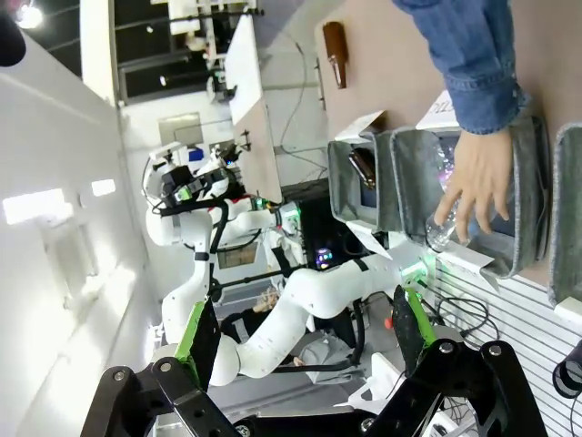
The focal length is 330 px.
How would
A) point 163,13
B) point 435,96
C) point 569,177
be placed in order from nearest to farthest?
point 569,177 < point 435,96 < point 163,13

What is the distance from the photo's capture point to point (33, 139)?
6.673 feet

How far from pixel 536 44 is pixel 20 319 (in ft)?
8.022

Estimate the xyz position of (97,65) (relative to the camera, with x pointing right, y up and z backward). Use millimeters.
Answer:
(-3288, 2708, -4506)

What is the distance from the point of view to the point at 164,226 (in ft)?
2.548

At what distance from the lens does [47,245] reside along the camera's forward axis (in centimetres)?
207.2

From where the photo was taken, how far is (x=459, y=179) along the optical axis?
0.384m

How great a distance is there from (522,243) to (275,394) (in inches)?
124.58

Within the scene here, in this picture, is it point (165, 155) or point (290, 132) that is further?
point (290, 132)

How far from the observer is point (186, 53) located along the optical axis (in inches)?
212.52

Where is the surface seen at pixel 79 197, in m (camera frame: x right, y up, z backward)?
(-2.178, 0.283, -2.928)

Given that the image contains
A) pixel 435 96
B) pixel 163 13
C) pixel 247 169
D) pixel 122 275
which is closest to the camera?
pixel 435 96

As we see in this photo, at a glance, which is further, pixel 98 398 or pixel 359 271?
pixel 359 271

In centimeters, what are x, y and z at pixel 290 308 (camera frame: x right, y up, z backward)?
(-0.2, -22.1, -86.2)

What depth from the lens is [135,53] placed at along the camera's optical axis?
5092 millimetres

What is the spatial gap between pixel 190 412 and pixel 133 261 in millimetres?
4995

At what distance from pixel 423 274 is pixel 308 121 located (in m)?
2.209

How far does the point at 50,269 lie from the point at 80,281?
508mm

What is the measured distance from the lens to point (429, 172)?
2.005 ft

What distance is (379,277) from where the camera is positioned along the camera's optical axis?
92.9cm

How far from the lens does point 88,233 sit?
9.790 ft

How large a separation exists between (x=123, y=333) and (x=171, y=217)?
3138 mm

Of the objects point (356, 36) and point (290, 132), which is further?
point (290, 132)
